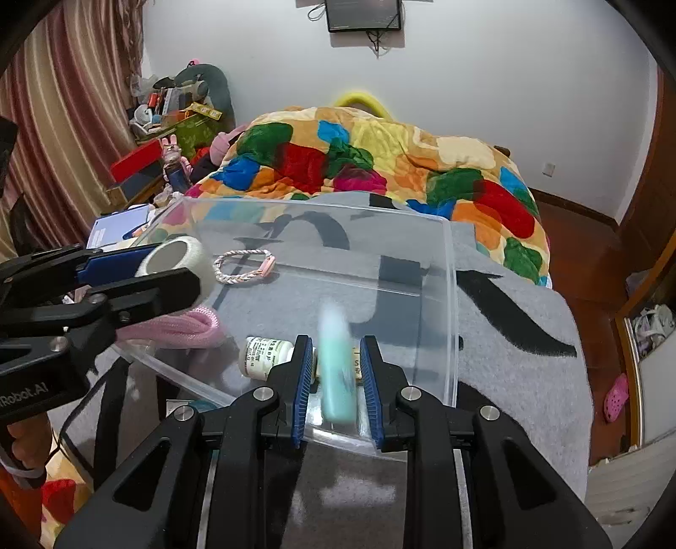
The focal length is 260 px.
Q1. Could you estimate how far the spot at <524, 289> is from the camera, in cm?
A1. 21.3 cm

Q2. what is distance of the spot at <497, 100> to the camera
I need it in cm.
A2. 100.9 cm

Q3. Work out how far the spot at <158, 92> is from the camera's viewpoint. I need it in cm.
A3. 118.8 cm

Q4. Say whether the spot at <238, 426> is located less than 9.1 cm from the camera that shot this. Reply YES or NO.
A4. YES

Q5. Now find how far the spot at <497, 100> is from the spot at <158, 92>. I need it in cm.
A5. 224.2 cm

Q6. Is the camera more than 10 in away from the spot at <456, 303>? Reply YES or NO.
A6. NO

